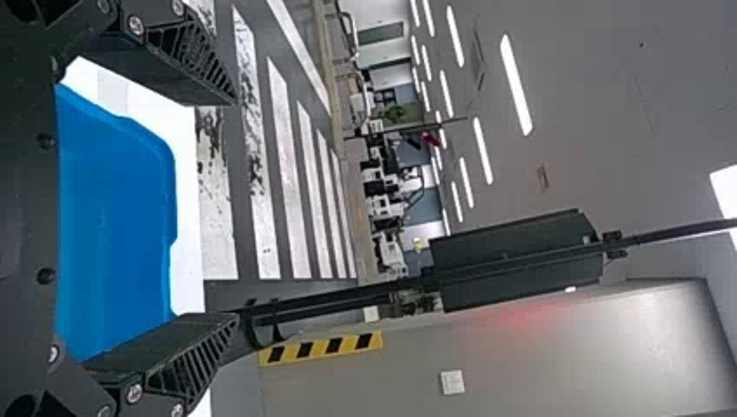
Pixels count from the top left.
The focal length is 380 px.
Looking at this photo, what's the depth of point x=414, y=355? In m, please. Use a full sentence. Point x=414, y=355 appears at a camera distance of 2.28 m.
Length of the straight line joining point x=699, y=330 and point x=659, y=176? In m, please. Use a full sentence. Measured point to point, point x=699, y=330 and point x=659, y=176 are 0.95 m apart.
Tell me how far it is between point x=197, y=132 and point x=537, y=190. In m, please. Use a full sentence. A straight line from point x=197, y=132 to point x=537, y=190 would be 3.82 m long.
Is it point x=197, y=132 or point x=537, y=190 that's farther from the camera? Use a full sentence. Between point x=197, y=132 and point x=537, y=190, the object deeper in the scene is point x=537, y=190.
Along the viewing direction, how far away is point x=659, y=176? In m, please. Use a full sentence. From where the picture was taken, point x=659, y=176 is about 2.41 m away.
Of the two, point x=699, y=330 and point x=338, y=106, which is closest to the camera? Use a full sentence. Of point x=699, y=330 and point x=338, y=106, the one in front from the camera's view is point x=699, y=330.
